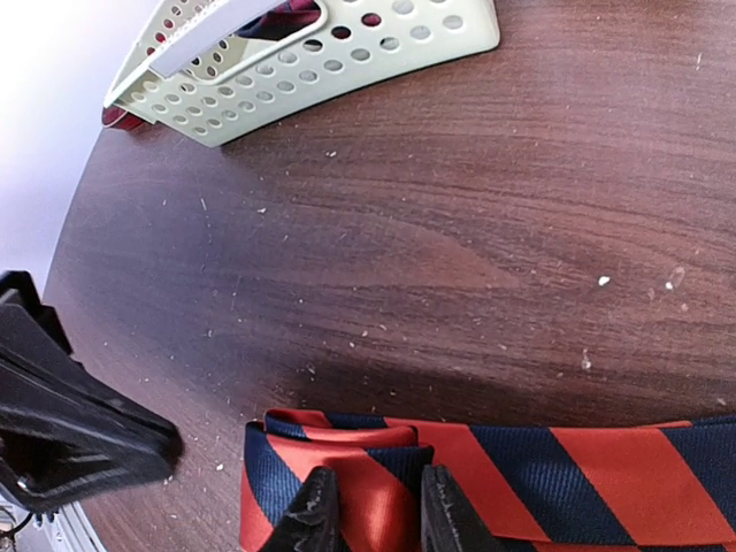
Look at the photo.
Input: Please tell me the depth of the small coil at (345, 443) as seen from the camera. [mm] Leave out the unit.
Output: 99
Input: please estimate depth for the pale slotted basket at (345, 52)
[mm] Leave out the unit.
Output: 153
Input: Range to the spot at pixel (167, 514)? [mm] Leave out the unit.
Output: 177
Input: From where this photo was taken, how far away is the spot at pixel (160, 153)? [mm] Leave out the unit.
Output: 297
